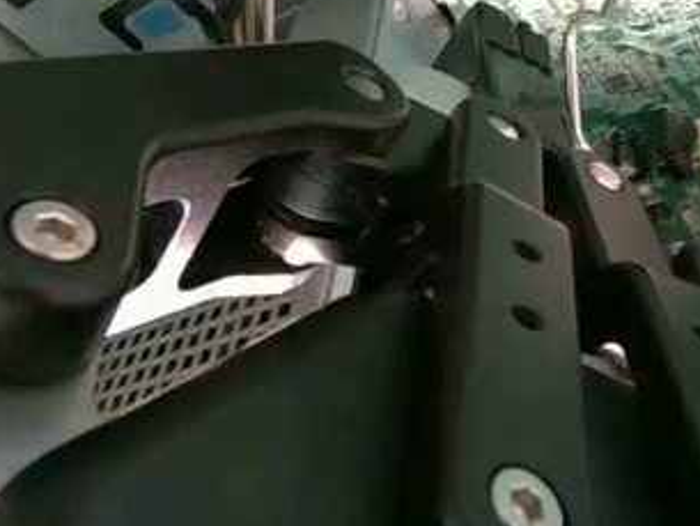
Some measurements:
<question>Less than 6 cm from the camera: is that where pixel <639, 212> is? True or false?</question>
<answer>false</answer>
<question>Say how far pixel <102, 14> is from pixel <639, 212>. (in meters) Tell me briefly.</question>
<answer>Straight-line distance, pixel <102, 14> to pixel <639, 212>: 0.15 m.</answer>
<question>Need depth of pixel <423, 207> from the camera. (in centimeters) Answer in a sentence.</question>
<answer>In camera coordinates, pixel <423, 207> has a depth of 12 cm.</answer>
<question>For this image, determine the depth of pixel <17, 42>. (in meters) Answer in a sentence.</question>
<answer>Pixel <17, 42> lies at roughly 0.23 m from the camera.</answer>
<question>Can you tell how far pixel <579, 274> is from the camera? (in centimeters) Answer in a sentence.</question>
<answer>The distance from the camera to pixel <579, 274> is 11 cm.</answer>
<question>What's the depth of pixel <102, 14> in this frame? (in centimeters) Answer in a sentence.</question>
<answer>Pixel <102, 14> has a depth from the camera of 22 cm.</answer>
